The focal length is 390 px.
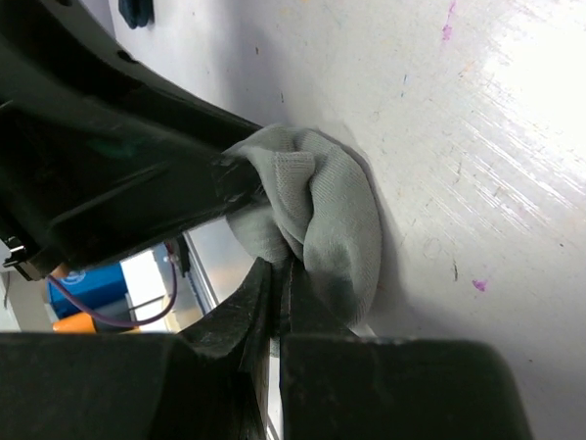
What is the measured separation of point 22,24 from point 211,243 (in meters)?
0.223

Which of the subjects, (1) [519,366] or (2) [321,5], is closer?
(1) [519,366]

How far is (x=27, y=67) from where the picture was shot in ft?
0.405

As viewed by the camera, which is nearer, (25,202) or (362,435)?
(362,435)

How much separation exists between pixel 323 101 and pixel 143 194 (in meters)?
0.071

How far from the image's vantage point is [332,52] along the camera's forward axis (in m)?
0.112

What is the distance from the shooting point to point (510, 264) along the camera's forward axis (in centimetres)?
7.8

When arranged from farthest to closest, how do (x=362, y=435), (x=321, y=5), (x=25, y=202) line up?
(x=25, y=202)
(x=321, y=5)
(x=362, y=435)

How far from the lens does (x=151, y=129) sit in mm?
125

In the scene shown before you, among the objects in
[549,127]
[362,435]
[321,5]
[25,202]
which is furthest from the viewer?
[25,202]

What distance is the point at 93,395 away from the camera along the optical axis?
3.1 cm

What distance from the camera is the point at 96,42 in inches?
5.90

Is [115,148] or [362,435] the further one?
[115,148]

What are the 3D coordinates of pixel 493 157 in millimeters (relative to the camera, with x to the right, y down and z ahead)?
(39, -12, 75)

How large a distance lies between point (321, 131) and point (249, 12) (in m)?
0.064

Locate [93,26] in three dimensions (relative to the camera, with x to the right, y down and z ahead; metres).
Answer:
(-0.081, -0.079, 0.155)

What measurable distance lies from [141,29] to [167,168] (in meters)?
0.311

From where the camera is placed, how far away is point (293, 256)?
0.136 m

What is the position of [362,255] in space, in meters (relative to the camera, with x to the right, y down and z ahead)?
(0.020, 0.010, 0.110)

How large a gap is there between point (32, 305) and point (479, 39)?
1.048 m

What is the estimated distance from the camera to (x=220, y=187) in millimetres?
130

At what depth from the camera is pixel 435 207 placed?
9.2 cm

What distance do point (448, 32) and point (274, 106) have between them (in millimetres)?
90
